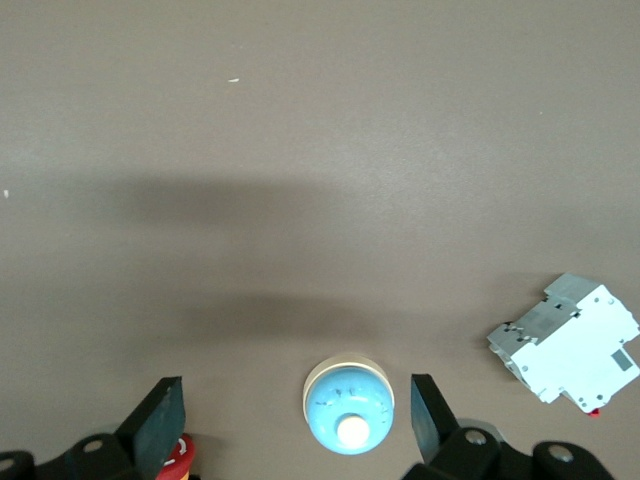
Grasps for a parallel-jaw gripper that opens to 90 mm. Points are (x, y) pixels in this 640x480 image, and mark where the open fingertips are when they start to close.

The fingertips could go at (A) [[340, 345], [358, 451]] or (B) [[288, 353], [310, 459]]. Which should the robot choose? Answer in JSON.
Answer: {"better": "A", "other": "slips"}

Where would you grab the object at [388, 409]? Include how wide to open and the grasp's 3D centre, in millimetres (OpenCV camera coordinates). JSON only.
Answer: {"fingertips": [[291, 408], [405, 389]], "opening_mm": 80, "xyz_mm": [18, 109, 266]}

